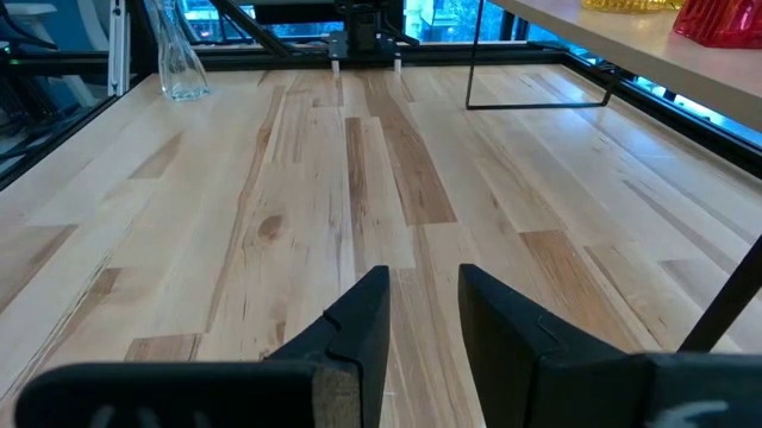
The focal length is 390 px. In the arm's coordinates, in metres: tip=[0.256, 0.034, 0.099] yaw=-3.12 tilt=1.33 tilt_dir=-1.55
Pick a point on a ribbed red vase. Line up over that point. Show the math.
Ribbed red vase: at (720, 23)
Going straight down, the gripper lands: below the picture
Offset right in the picture ≈ 0.171 m
Offset up in the picture ≈ 0.153 m
Picture right, in the arm's axes = (cos(yaw), sin(yaw)) = (cos(-3.12), sin(-3.12)) = (-1.000, -0.022)
Picture up, in the arm's axes = (-sin(yaw), cos(yaw)) = (0.022, -1.000)
Move = offset right × picture right + offset up × picture up = 0.171 × (-1.000, -0.022) + 0.153 × (0.022, -1.000) = (-0.168, -0.157) m
Goal = tip + move = (0.256, 0.034) + (-0.168, -0.157) = (0.088, -0.123) m
Length of the move = √((-0.168)² + (-0.157)²) = 0.230 m
Lined up to begin with (within 0.02 m)? 0.230 ≥ 0.02, so no
